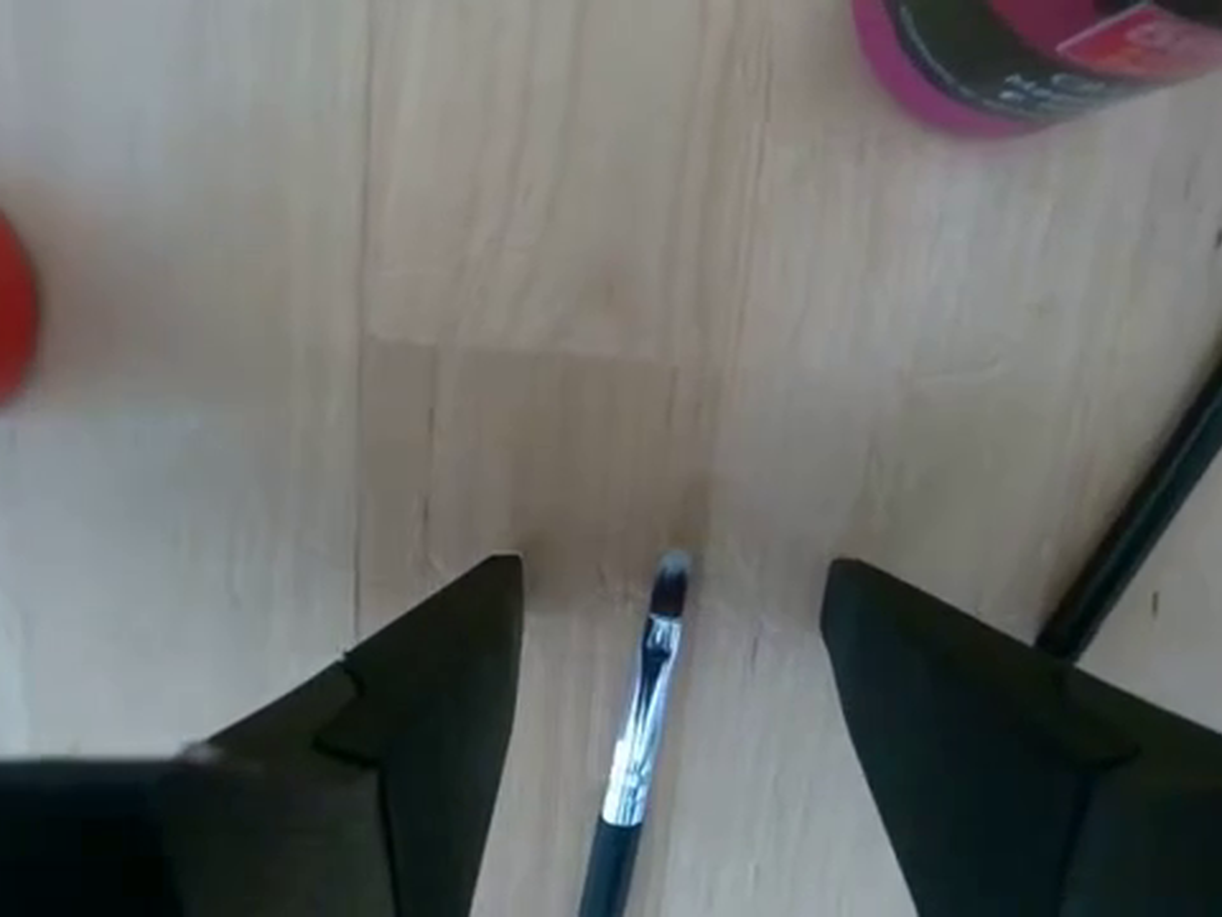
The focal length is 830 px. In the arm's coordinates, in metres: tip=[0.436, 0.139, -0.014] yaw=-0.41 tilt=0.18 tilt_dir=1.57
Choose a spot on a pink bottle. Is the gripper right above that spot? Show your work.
Pink bottle: at (999, 67)
Where the gripper would land: (687, 593)
Offset right in the image ≈ 0.027 m
Offset up in the image ≈ 0.060 m
Image right, in the arm's axes = (cos(yaw), sin(yaw)) = (cos(-0.41), sin(-0.41)) = (0.917, -0.399)
Image up, in the arm's axes = (-sin(yaw), cos(yaw)) = (0.399, 0.917)
Move = offset right * image right + offset up * image up = 0.027 * (0.917, -0.399) + 0.060 * (0.399, 0.917) = (0.049, 0.044) m
Target = tip + move = (0.436, 0.139) + (0.049, 0.044) = (0.485, 0.183) m
Length of the move = sqrt(0.049^2 + 0.044^2) = 0.066 m
Lined up (within 0.02 m)? 0.066 >= 0.02, so no
